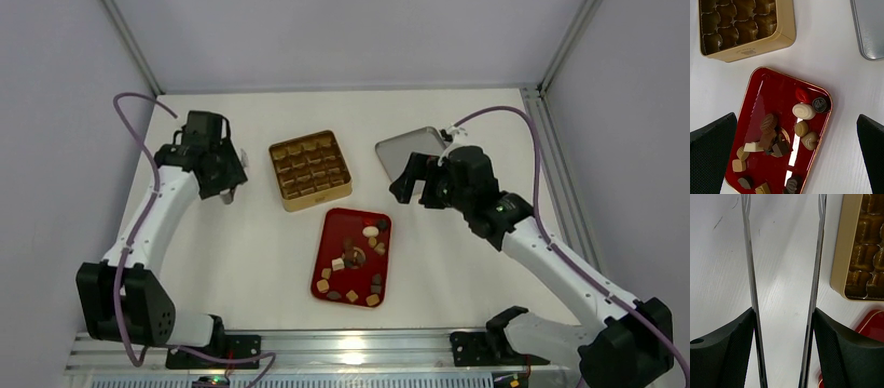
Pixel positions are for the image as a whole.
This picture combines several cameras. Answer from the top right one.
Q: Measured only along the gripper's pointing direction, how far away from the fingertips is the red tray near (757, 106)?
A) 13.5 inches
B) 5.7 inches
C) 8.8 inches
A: B
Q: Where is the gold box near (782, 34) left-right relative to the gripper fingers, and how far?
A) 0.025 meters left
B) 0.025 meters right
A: A
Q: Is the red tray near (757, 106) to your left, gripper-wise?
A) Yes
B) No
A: A
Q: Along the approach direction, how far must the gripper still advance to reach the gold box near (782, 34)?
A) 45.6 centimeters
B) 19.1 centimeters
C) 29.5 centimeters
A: B
